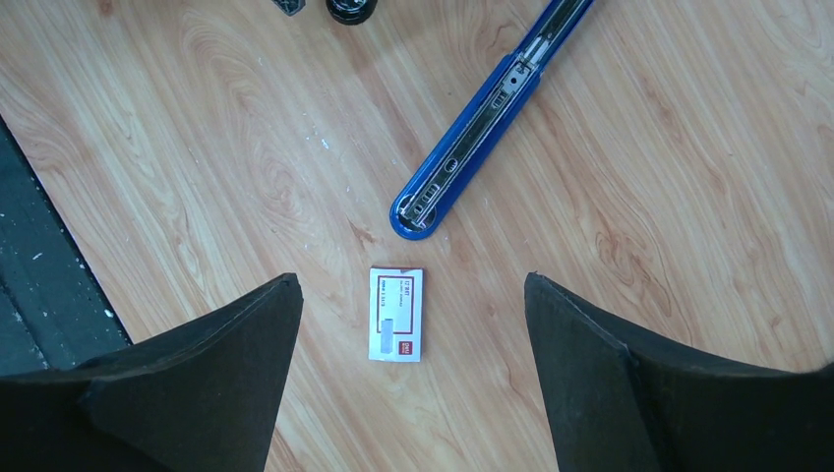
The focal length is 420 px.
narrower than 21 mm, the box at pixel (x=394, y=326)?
no
